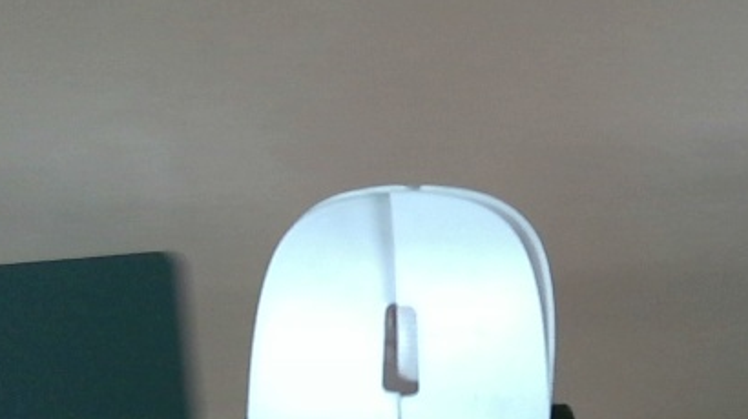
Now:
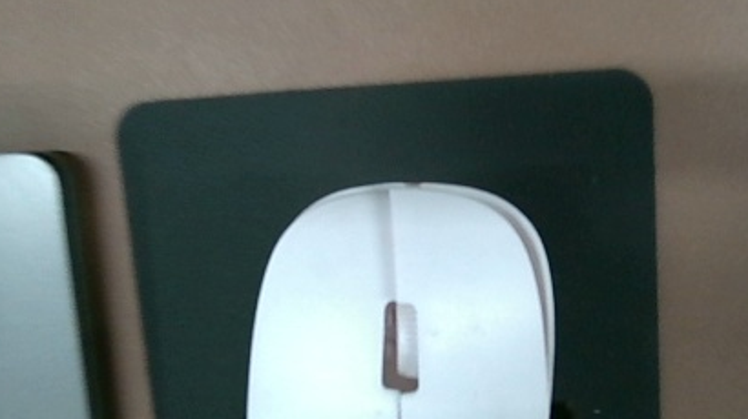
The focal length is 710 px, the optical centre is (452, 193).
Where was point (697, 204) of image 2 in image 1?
[210, 319]
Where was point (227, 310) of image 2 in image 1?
out of view
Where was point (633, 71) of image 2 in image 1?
[170, 250]
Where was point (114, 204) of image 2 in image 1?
out of view
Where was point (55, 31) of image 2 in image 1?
out of view
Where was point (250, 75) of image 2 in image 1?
out of view
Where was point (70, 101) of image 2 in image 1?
out of view
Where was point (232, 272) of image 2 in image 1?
out of view
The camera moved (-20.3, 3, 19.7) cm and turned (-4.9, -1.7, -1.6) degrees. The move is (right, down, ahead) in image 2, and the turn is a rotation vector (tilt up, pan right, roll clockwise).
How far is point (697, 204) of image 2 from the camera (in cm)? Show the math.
In image 1: (210, 319)
Lens distortion: small
With the camera's turn undone = (210, 319) rotated by (4.9, 1.7, 1.6) degrees = (233, 250)
Parallax in x = 233 - 697 = -464 px
Pixels from centre = 233 - 452 = -219 px
Depth = (focal length * move right - pixels from centre * move ahead) / parallax = (710 * (-20.3) - (-219) * 19.7) / (-464) = (-14413 - (-4314.3)) / (-464) = -10098.7 / (-464) = 21.8 cm
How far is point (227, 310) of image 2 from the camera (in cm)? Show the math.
In image 1: out of view, so can't triangulate
Depth ≈ 22.4 cm
